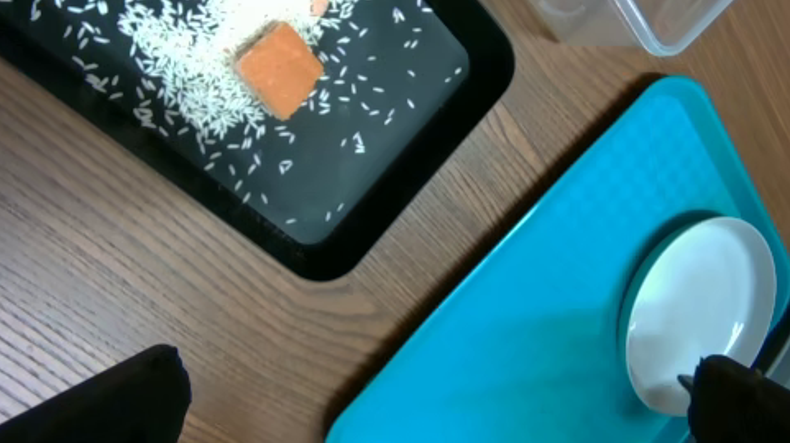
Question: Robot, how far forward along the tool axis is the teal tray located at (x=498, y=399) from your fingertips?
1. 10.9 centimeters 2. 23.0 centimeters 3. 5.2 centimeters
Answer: 2. 23.0 centimeters

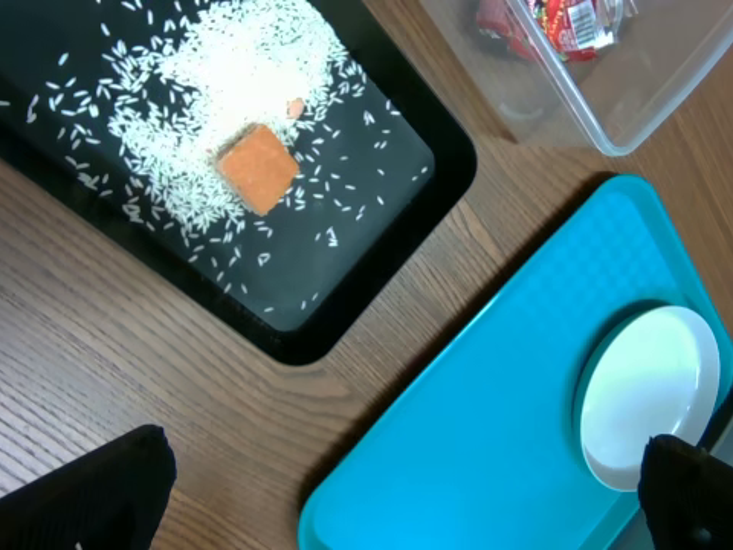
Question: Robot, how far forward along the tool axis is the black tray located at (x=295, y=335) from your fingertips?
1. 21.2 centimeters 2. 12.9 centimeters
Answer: 1. 21.2 centimeters

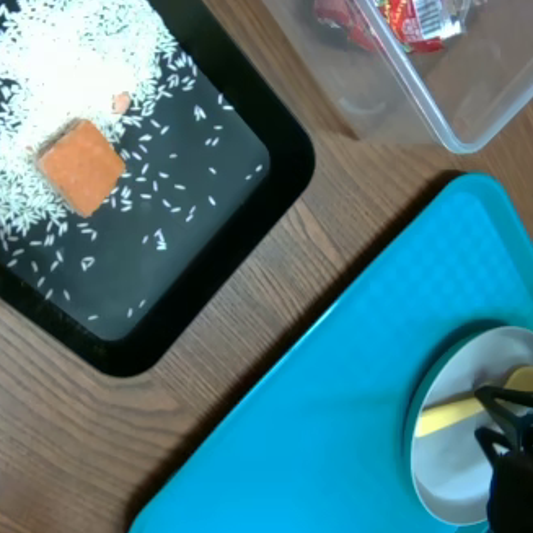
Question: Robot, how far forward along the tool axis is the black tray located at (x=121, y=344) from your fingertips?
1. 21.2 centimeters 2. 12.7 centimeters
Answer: 1. 21.2 centimeters

